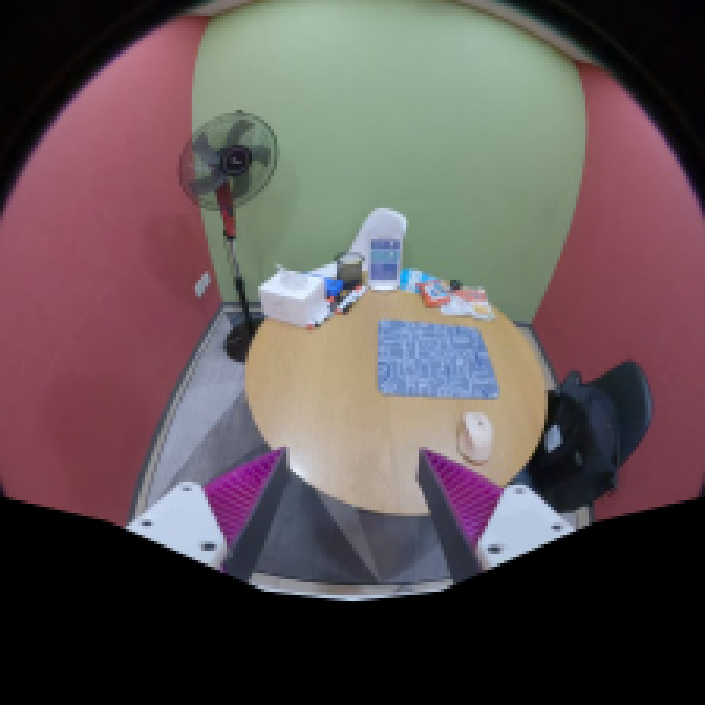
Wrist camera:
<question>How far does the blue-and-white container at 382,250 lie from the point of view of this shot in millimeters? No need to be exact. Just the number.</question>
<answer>786</answer>
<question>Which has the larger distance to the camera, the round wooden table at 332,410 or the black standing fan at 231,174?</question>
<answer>black standing fan</answer>
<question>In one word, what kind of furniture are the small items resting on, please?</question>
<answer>Table</answer>
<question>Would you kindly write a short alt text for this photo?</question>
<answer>A gripper faces a round wooden table with assorted small items in a room with red and green walls.</answer>
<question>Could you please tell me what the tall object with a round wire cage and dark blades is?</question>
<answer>A standing fan</answer>
